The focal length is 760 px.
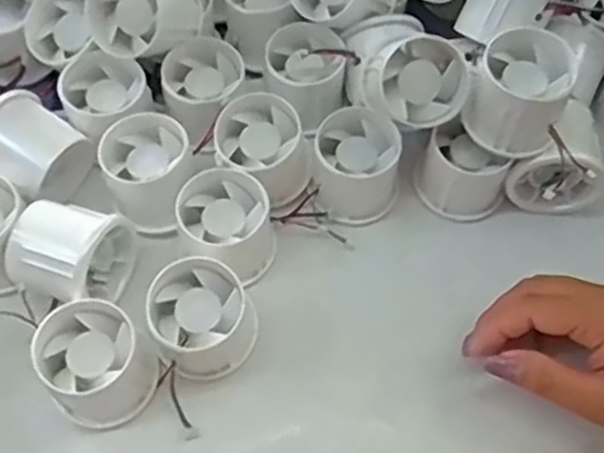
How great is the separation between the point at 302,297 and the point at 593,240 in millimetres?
184

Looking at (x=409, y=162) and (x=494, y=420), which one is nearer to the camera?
(x=494, y=420)

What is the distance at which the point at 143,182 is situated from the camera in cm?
43.0

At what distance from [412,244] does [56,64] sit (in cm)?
24.9

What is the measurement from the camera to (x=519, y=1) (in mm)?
451

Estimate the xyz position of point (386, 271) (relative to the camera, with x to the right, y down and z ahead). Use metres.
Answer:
(0.051, 0.028, 0.459)

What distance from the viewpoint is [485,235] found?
0.470 m

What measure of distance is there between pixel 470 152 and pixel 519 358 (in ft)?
0.418

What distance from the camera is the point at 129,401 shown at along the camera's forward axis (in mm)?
408

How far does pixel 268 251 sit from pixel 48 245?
125mm

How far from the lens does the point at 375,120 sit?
45.4 cm

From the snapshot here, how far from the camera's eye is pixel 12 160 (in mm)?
443

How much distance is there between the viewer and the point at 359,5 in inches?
18.00

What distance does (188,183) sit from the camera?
1.401 ft

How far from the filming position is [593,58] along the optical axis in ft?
1.598

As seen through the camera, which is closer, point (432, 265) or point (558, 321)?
point (558, 321)

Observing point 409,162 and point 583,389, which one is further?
point 409,162

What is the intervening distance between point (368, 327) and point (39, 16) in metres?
0.283

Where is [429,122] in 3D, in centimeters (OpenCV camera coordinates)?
(7.3, -6.0, 43.5)

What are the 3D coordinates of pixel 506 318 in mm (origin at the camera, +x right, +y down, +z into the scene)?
(108, 49, 400)

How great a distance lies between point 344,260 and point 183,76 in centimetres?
15.5

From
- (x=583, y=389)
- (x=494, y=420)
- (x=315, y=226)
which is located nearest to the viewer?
(x=583, y=389)

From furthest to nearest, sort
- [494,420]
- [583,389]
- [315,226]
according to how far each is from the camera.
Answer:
1. [315,226]
2. [494,420]
3. [583,389]
